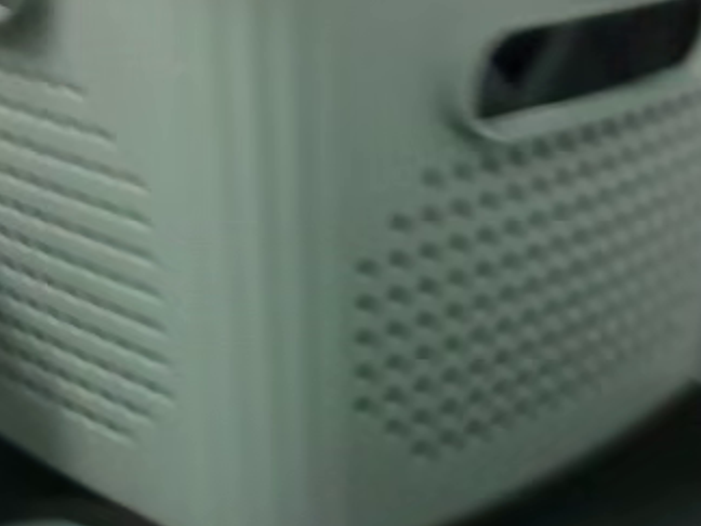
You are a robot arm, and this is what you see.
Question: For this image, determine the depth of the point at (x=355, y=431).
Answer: The point at (x=355, y=431) sits 0.354 m from the camera.

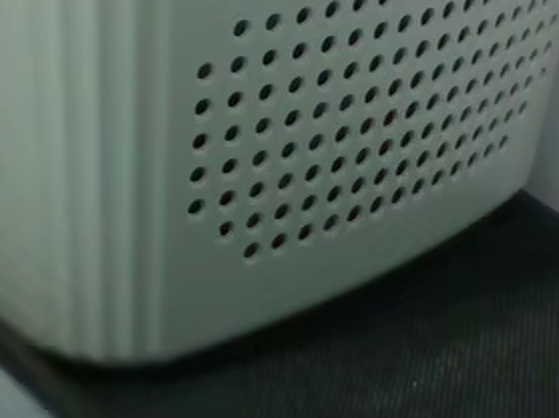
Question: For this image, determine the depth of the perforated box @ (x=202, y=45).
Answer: The perforated box @ (x=202, y=45) sits 0.303 m from the camera.

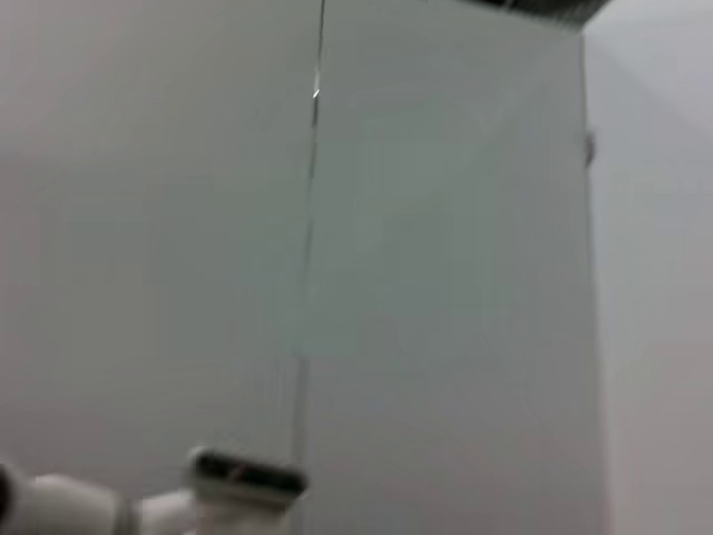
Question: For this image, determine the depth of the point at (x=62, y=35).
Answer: The point at (x=62, y=35) sits 0.767 m from the camera.

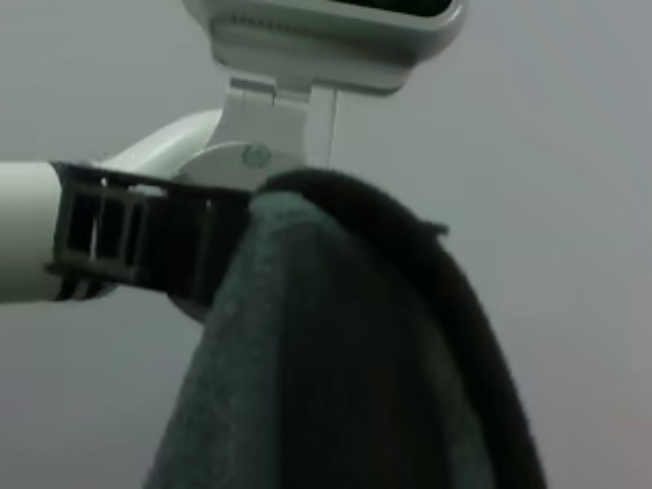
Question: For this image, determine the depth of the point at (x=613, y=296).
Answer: The point at (x=613, y=296) sits 0.720 m from the camera.

